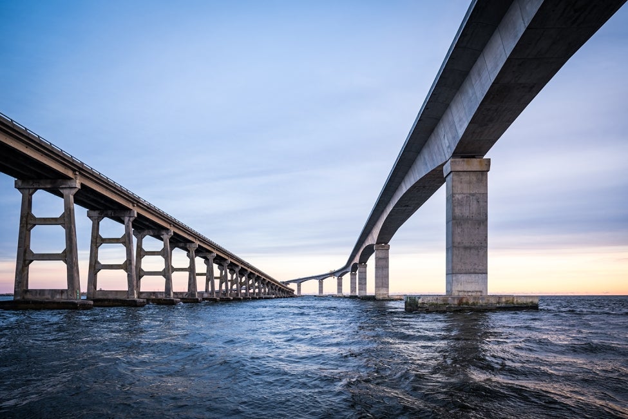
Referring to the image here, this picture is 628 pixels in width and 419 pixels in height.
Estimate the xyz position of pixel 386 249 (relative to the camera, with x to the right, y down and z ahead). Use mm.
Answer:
(12594, 7028, 69812)

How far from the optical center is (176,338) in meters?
12.3

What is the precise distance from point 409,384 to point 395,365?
1.48 m

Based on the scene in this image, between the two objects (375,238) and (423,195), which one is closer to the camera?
(423,195)

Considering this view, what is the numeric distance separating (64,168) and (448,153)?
2529 cm

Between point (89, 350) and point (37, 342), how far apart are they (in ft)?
7.90

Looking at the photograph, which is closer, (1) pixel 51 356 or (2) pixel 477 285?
(1) pixel 51 356

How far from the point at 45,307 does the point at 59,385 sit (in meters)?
24.3

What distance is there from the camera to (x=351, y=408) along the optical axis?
4.69 meters

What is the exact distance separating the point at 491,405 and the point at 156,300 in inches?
1688

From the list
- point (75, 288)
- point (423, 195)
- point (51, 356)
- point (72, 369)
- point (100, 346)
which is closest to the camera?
point (72, 369)

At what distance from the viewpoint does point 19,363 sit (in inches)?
301

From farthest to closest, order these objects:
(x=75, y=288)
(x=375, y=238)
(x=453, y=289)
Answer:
(x=375, y=238), (x=75, y=288), (x=453, y=289)

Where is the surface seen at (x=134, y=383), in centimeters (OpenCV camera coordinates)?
(-273, 264, 607)

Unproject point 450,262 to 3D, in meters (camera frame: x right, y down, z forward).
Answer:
(7.73, 2.97, 22.64)

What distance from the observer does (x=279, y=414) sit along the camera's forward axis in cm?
455

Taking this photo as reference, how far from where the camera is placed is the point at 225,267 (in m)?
79.2

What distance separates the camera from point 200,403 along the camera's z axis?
502 cm

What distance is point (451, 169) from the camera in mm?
23547

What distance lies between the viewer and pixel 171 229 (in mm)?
47281

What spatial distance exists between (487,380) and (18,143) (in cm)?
2675

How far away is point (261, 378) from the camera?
648 cm

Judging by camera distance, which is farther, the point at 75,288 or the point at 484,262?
the point at 75,288
